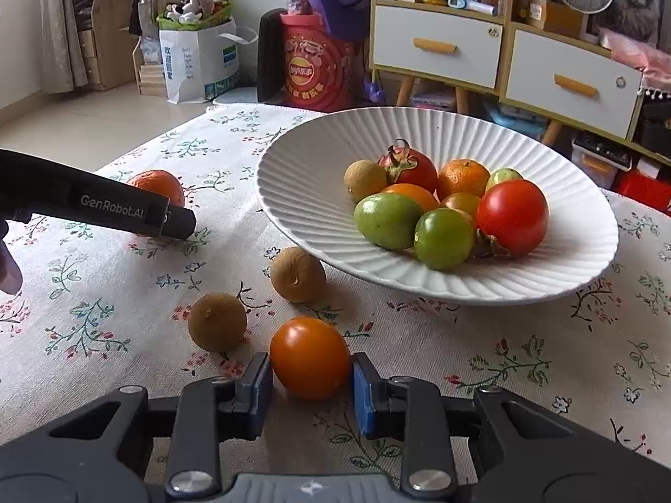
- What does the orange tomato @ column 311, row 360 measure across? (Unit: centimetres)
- 2.6 cm
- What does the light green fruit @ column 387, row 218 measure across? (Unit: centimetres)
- 3.1 cm
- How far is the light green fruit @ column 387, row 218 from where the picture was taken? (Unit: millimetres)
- 184 mm
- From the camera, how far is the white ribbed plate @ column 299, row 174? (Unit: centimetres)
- 23.2 cm
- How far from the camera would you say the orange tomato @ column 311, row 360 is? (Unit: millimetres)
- 128 mm
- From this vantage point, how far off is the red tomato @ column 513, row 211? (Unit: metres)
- 0.173 m
